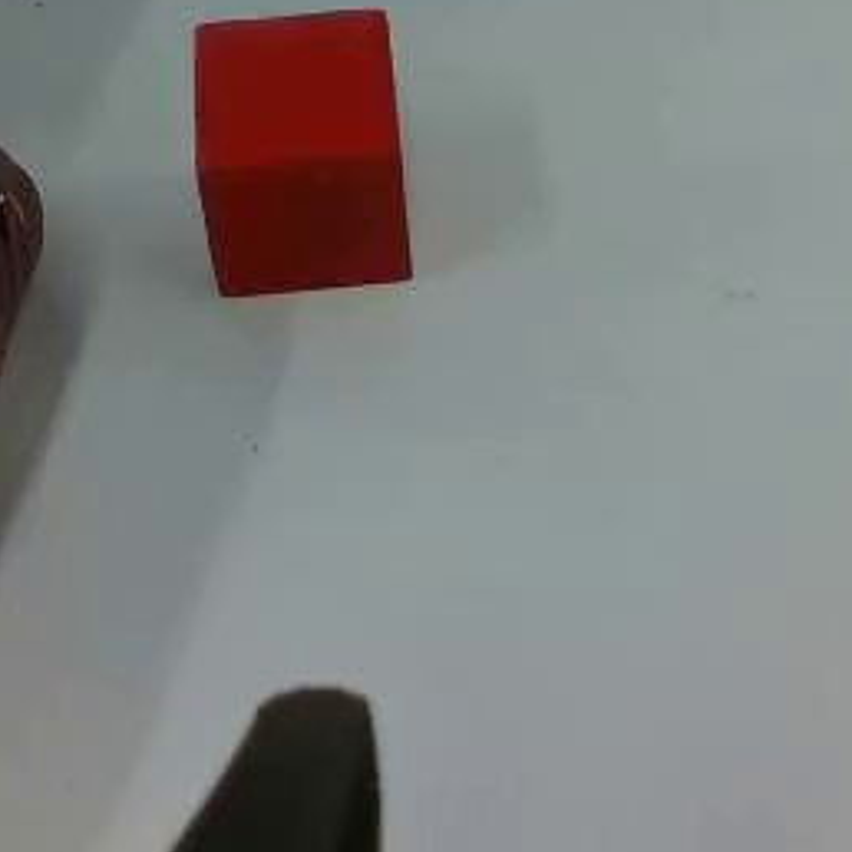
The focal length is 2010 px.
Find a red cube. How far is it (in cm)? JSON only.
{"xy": [295, 94], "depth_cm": 47.5}
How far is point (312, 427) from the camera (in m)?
0.47
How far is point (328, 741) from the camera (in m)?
0.11
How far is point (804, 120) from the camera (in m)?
0.53
